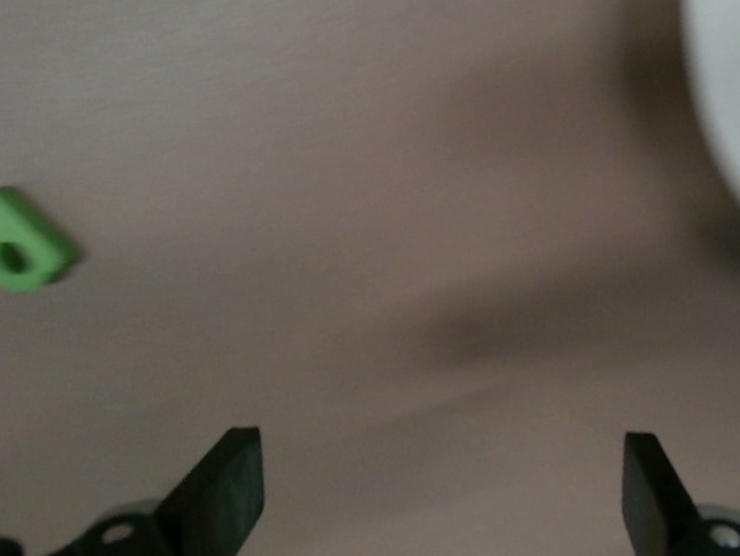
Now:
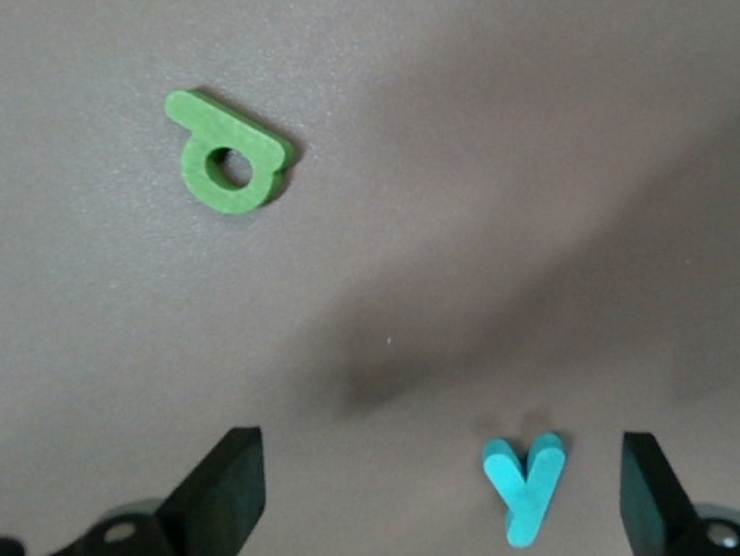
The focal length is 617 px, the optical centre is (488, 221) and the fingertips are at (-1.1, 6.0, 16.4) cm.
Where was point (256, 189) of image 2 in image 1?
[30, 278]
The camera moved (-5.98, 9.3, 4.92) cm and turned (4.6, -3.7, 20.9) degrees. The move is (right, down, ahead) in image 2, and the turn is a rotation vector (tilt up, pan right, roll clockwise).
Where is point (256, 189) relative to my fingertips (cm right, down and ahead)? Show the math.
Same point in image 1: (30, 278)
Lens distortion: small
With the camera's turn undone = (30, 278) rotated by (-4.6, 3.7, -20.9) degrees = (137, 474)
Disparity in y = 474 - 189 = 285 px
Pixels from centre = 474 - 221 = 253 px
Depth = (focal length * move down - pixels from centre * move ahead) / disparity = (617 * 9.3 - 253 * 4.92) / 285 = (5738.1 - 1244.76) / 285 = 4493.34 / 285 = 15.8 cm
Right of the camera = (x - centre x) * depth / focal length = (256 - 488) * 15.8 / 617 = -5.9 cm
Down from the camera = (y - centre y) * depth / focal length = (189 - 221) * 15.8 / 617 = -0.8 cm
Offset = (right, down, depth) - fingertips = (-5.9, -0.8, 15.8) - (-1.1, 6.0, 16.4) = (-4.8, -6.8, -0.6) cm
Between the fingers? no
